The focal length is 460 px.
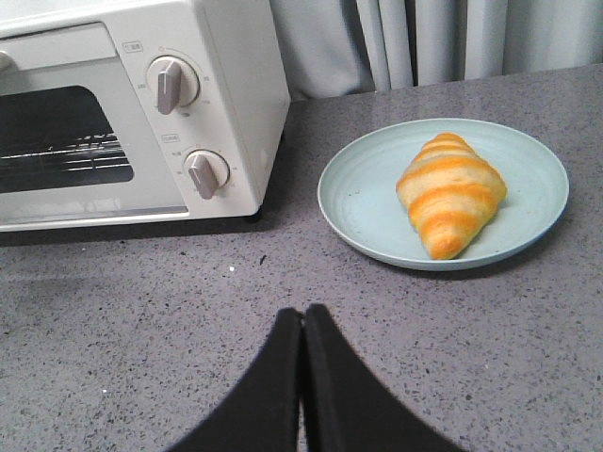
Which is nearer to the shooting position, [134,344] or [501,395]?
[501,395]

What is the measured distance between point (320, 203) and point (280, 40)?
31.1 cm

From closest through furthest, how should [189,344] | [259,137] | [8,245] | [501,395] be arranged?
[501,395] → [189,344] → [259,137] → [8,245]

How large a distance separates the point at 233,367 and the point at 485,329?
16.9 cm

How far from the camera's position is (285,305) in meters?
0.348

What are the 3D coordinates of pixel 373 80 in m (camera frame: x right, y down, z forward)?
(0.090, -0.178, 0.607)

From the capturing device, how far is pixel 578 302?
0.305 m

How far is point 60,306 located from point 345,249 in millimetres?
243

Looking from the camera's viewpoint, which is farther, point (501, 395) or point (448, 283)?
point (448, 283)

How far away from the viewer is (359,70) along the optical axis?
24.08 inches

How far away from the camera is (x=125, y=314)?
0.369 m

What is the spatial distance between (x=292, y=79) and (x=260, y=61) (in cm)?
21.6

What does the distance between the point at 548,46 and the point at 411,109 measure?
18.5 centimetres

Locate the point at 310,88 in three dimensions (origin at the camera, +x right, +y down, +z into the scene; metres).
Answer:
(0.007, -0.178, 0.643)

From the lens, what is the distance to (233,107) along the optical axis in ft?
1.153

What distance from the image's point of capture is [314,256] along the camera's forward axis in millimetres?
383

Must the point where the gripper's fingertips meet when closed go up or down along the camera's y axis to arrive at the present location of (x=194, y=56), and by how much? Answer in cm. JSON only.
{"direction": "up", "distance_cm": 14.1}

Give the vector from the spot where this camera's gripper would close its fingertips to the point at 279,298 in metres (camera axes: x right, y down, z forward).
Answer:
(-0.021, 0.032, 0.237)

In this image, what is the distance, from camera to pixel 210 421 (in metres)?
0.068

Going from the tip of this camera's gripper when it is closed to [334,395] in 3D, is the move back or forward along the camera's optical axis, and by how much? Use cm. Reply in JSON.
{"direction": "back", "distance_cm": 4.3}

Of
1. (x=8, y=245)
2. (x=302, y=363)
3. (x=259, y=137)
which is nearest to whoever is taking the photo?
(x=302, y=363)

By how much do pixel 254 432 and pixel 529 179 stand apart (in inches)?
15.30

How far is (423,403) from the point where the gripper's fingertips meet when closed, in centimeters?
18.6

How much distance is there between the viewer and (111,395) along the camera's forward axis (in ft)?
1.030

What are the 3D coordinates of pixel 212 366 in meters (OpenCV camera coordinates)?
(-0.063, 0.103, 0.317)

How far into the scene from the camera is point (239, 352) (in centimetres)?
32.2
